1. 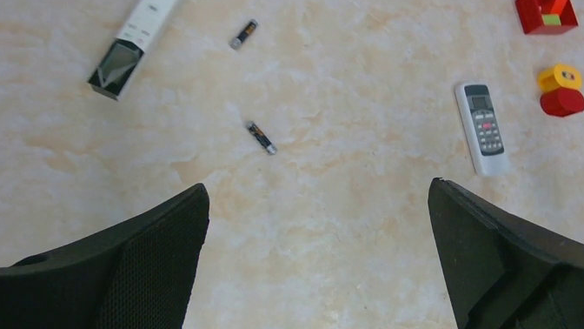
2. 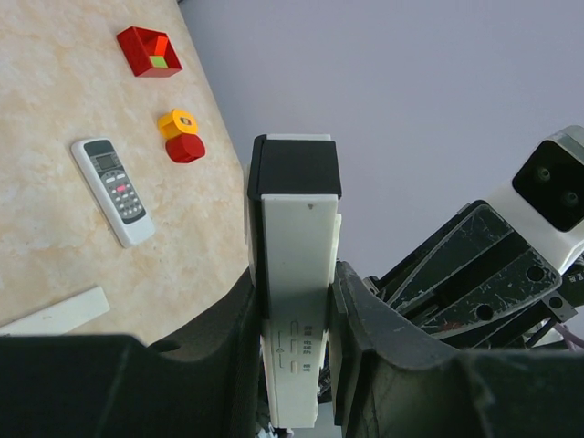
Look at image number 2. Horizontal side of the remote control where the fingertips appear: right
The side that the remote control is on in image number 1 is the right.
